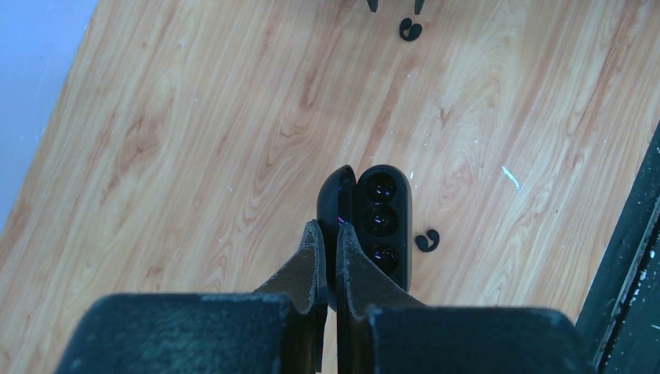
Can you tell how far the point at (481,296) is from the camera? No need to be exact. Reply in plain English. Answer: Close to 359 millimetres.
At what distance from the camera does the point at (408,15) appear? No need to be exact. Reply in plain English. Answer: I'd say 398 millimetres.
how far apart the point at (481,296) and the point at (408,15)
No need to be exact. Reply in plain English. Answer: It's about 330 millimetres.
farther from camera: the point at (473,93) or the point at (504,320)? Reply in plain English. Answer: I think the point at (473,93).
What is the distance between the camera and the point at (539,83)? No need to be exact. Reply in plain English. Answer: Depth: 365 millimetres.
